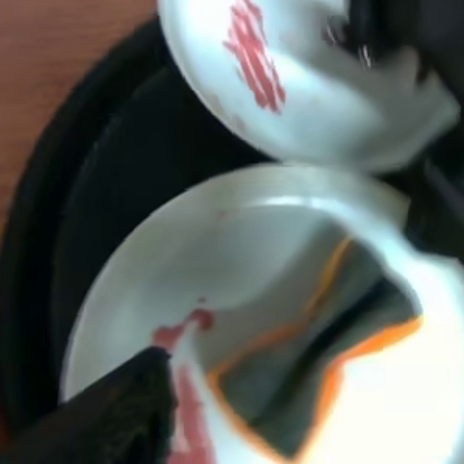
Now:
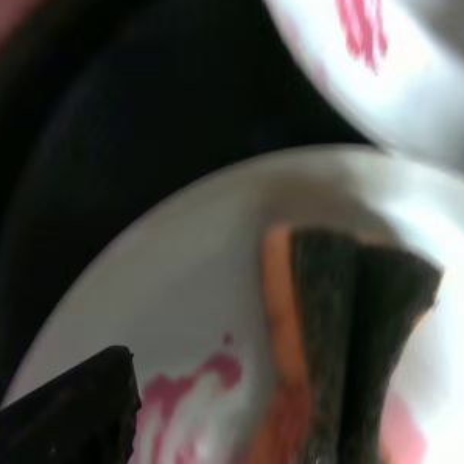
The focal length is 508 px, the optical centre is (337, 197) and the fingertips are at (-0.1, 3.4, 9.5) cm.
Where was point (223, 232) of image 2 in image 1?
[188, 233]
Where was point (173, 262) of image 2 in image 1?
[157, 256]
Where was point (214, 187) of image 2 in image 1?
[174, 204]
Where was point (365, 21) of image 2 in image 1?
[266, 81]
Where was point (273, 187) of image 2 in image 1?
[216, 199]
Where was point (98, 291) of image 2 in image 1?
[111, 278]
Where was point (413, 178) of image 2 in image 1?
[307, 177]
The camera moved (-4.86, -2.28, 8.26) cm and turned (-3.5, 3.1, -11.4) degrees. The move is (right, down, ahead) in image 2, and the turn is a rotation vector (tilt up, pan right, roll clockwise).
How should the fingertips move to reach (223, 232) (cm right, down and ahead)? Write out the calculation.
Same point in image 1: (188, 233)
Lens distortion: small
Corrected for the turn = (188, 233) rotated by (3.5, -3.1, 11.4) degrees = (157, 169)
Disparity in x = 157 - 223 = -66 px
Pixels from centre = 157 - 337 = -180 px
Depth = (focal length × move right - pixels from centre × move ahead) / disparity = (508 × (-4.86) - (-180) × 8.26) / (-66) = (-2468.88 - (-1486.8)) / (-66) = -982.08 / (-66) = 14.9 cm
Right of the camera = (x - centre x) × depth / focal length = (223 - 337) × 14.9 / 508 = -3.3 cm
Down from the camera = (y - centre y) × depth / focal length = (232 - 197) × 14.9 / 508 = 1.0 cm
Offset = (right, down, depth) - fingertips = (-3.3, 1.0, 14.9) - (-0.1, 3.4, 9.5) = (-3.2, -2.4, 5.4) cm
Would the fingertips close on that exact spot? no
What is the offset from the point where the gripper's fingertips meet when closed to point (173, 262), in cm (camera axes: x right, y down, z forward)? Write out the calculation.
Same point in image 1: (157, 256)
Lens distortion: small
Corrected for the turn = (157, 256) rotated by (3.5, -3.1, 11.4) degrees = (121, 186)
Disparity in y = 186 - 262 = -76 px
Pixels from centre = 186 - 197 = -11 px
Depth = (focal length × move down - pixels from centre × move ahead) / disparity = (508 × (-2.28) - (-11) × 8.26) / (-76) = (-1158.24 - (-90.86)) / (-76) = -1067.38 / (-76) = 14.0 cm
Right of the camera = (x - centre x) × depth / focal length = (173 - 337) × 14.0 / 508 = -4.5 cm
Down from the camera = (y - centre y) × depth / focal length = (262 - 197) × 14.0 / 508 = 1.8 cm
Offset = (right, down, depth) - fingertips = (-4.5, 1.8, 14.0) - (-0.1, 3.4, 9.5) = (-4.4, -1.6, 4.5) cm
Would the fingertips close on that exact spot? no
